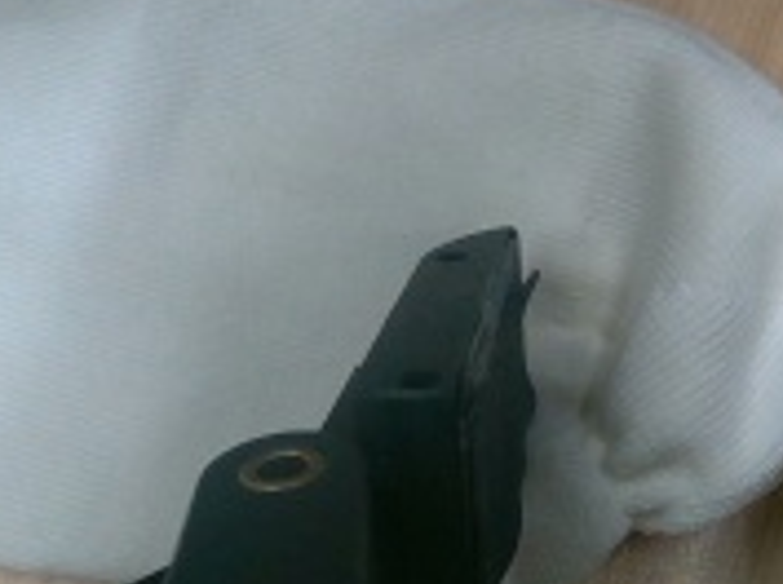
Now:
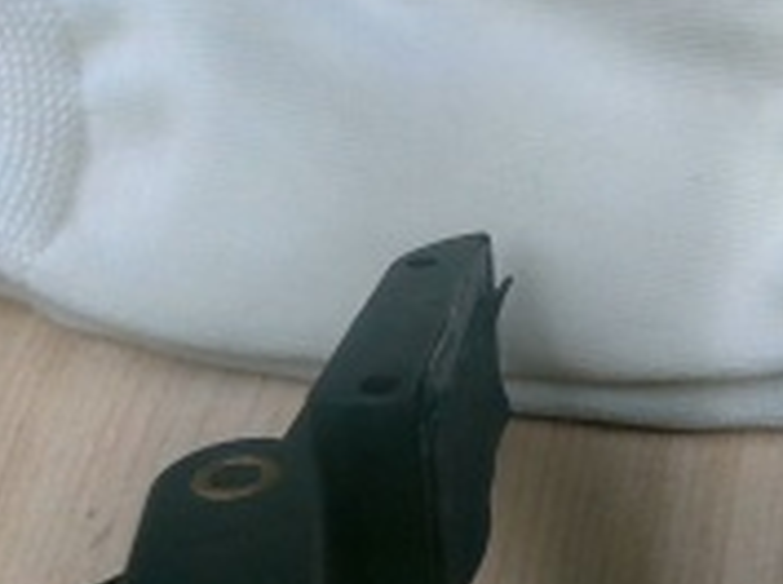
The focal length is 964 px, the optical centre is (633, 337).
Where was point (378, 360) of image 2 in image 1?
on the gripper
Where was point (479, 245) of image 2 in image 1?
on the gripper
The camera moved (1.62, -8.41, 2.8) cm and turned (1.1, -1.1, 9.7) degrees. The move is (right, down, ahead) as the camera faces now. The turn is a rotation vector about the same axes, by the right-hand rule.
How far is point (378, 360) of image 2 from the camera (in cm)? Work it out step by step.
Match in image 1: it moves with the camera, so can't triangulate
Depth by eye ≈ 7.6 cm
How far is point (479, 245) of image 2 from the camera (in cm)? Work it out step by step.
Match in image 1: it moves with the camera, so can't triangulate
Depth by eye ≈ 9.4 cm
